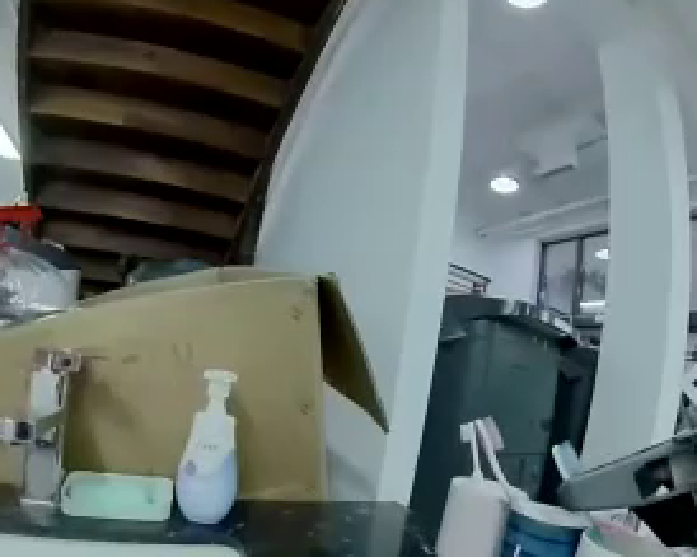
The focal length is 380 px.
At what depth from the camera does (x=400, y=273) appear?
936 millimetres

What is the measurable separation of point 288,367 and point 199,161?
6.060 feet

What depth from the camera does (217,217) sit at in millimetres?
2202

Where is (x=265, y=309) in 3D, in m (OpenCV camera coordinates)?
(-0.097, 0.033, 0.451)

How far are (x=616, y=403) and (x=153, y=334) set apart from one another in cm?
137.2

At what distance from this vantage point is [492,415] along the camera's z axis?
99.4 cm

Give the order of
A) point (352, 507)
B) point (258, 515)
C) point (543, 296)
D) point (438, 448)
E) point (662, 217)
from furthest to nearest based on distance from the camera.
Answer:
point (543, 296) → point (662, 217) → point (438, 448) → point (352, 507) → point (258, 515)

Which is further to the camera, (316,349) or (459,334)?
(459,334)

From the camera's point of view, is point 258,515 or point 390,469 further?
point 390,469

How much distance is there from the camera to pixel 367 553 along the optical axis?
0.331 m

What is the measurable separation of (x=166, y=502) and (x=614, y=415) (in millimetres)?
1357

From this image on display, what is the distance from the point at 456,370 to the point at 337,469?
0.431m

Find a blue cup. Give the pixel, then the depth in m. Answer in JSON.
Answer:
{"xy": [538, 555], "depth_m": 0.241}

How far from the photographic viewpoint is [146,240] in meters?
2.144

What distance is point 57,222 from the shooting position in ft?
6.327

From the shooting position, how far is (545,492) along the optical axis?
1116mm

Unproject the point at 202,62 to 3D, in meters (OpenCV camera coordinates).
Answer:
(-0.619, -0.999, 1.676)

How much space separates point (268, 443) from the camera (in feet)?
1.485
